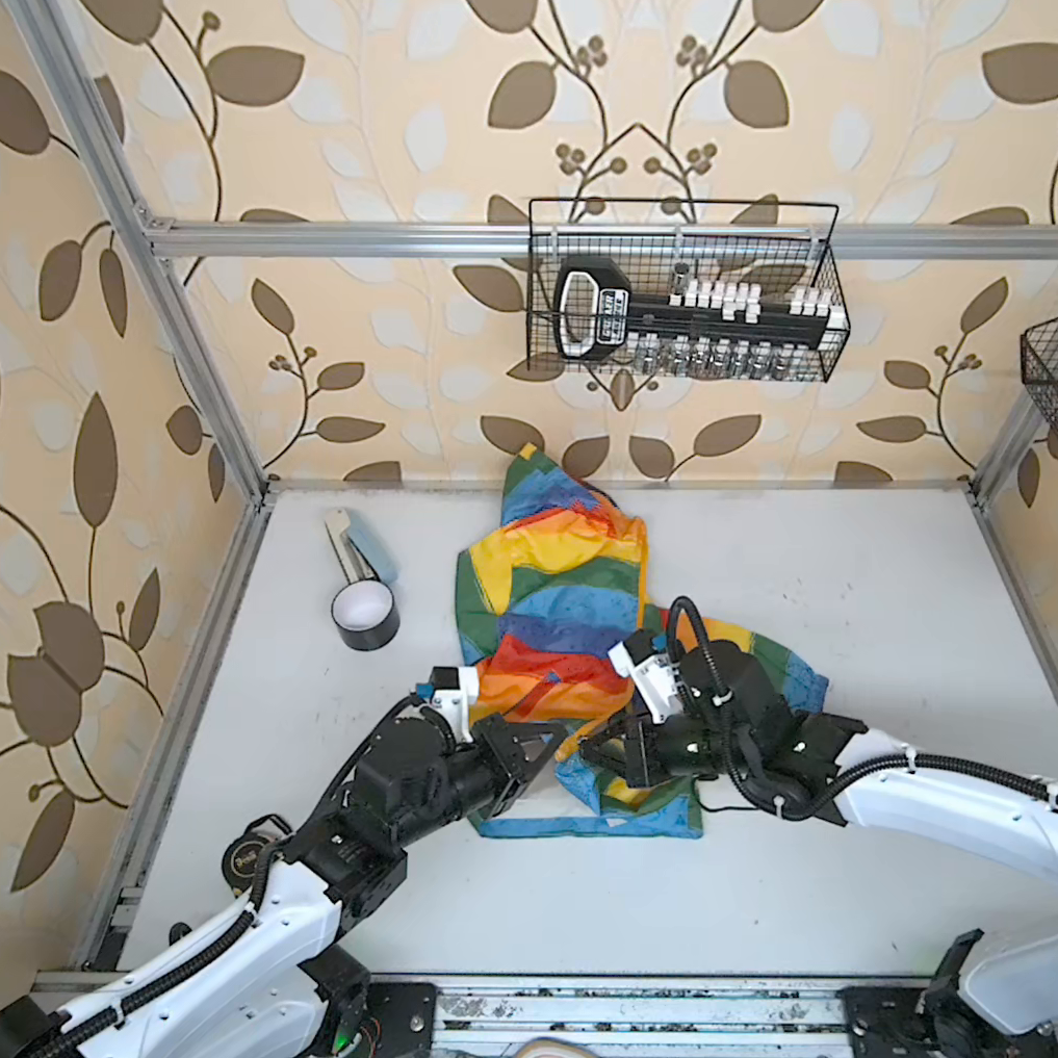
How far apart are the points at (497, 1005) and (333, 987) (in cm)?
19.9
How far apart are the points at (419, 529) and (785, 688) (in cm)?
59.1
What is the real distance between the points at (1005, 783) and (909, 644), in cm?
56.9
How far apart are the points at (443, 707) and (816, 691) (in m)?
0.495
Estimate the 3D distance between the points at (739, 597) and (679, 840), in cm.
36.5
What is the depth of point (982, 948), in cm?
64.7
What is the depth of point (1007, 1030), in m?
0.620
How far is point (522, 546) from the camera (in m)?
1.100
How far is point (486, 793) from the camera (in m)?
0.699
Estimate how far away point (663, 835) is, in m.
0.879
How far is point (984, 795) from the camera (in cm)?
51.0
